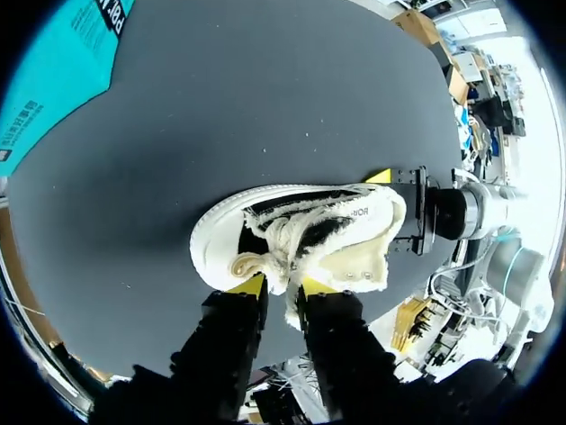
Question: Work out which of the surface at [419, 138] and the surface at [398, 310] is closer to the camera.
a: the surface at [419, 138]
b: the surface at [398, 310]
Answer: a: the surface at [419, 138]

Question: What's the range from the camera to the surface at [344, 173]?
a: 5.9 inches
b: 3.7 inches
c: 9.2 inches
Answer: c: 9.2 inches

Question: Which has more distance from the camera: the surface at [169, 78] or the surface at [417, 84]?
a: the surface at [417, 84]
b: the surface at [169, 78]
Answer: a: the surface at [417, 84]

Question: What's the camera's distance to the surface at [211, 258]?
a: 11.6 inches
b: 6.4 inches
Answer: b: 6.4 inches

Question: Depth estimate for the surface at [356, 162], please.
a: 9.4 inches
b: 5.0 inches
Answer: a: 9.4 inches

